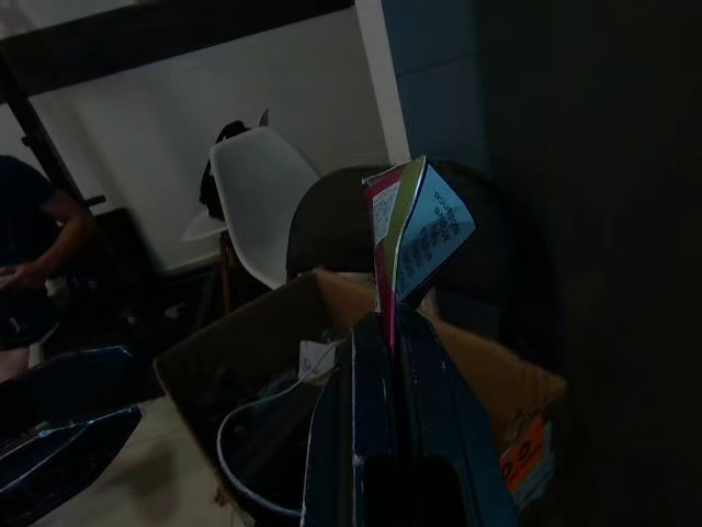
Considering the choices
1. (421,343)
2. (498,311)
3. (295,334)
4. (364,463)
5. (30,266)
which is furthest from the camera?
(30,266)

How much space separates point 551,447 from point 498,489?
1.435ft

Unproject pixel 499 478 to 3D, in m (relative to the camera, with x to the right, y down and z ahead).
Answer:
(0.022, 0.033, 0.066)

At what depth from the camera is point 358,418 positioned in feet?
0.231

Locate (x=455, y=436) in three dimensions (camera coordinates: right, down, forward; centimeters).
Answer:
(1.6, 2.8, 6.9)

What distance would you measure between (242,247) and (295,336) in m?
0.537

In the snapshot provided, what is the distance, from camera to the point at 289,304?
763 millimetres

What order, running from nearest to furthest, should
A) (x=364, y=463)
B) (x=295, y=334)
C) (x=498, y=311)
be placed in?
(x=364, y=463) → (x=498, y=311) → (x=295, y=334)

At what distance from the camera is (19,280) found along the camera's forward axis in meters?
1.240

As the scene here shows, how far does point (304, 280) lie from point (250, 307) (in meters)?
0.104

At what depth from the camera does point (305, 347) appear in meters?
0.717

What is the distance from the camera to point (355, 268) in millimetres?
748

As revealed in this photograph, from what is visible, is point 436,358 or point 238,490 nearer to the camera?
point 436,358

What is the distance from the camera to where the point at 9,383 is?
0.141m

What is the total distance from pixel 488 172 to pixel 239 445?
0.552 m

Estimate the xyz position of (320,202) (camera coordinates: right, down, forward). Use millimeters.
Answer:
(-54, -95, 775)

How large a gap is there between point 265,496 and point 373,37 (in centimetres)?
63.1

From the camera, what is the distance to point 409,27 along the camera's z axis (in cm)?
62.6

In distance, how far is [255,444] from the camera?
17.64 inches

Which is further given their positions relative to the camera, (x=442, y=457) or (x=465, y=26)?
(x=465, y=26)

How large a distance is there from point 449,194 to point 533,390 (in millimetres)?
394

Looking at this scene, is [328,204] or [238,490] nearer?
[238,490]

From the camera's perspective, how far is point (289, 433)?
1.449ft
